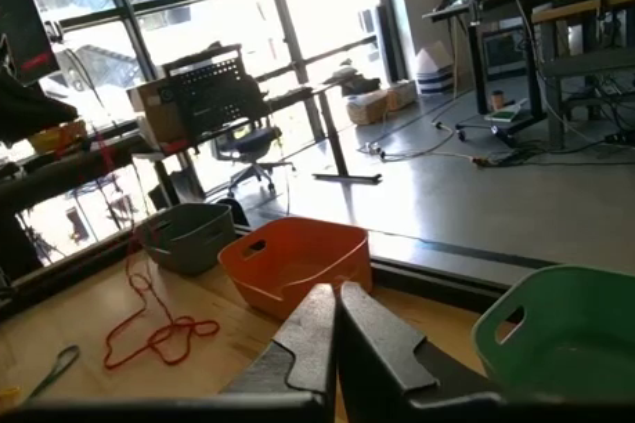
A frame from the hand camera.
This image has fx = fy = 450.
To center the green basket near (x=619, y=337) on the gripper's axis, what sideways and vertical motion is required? 7.4 inches right and 4.1 inches down
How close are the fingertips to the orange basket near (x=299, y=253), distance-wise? 16.0 inches
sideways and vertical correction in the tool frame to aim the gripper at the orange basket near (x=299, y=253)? 0.4 inches left and 6.1 inches down
